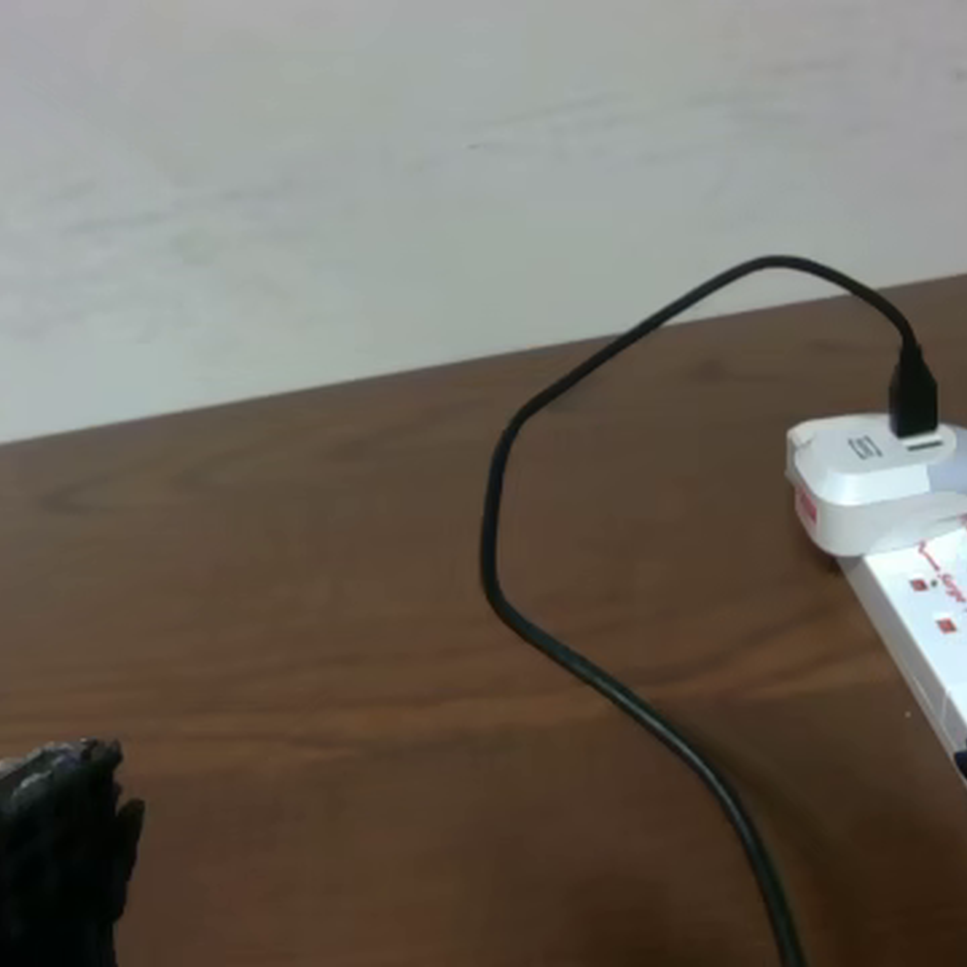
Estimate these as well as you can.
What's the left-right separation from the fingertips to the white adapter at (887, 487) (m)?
0.137 to the right
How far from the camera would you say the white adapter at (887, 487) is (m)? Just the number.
0.325
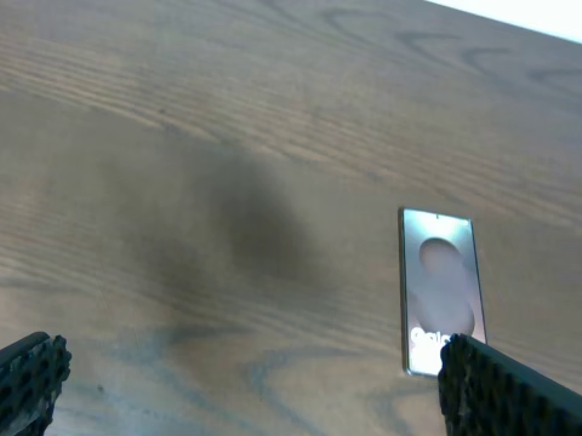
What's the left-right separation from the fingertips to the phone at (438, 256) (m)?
0.185 to the right
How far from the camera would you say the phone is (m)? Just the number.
0.393
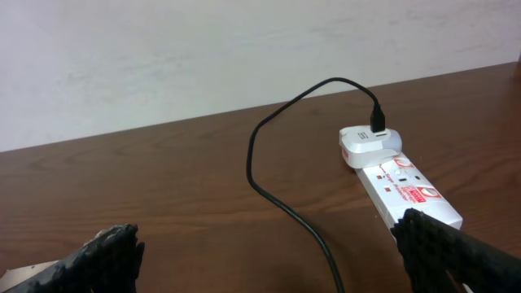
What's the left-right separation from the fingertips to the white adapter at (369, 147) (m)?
0.137 to the right
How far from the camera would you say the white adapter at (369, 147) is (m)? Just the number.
0.325
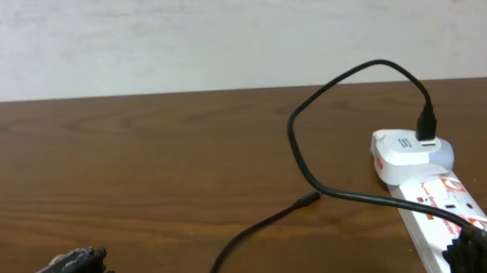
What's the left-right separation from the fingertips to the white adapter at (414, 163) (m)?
0.138 to the right
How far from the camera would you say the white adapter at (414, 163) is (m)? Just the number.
0.328
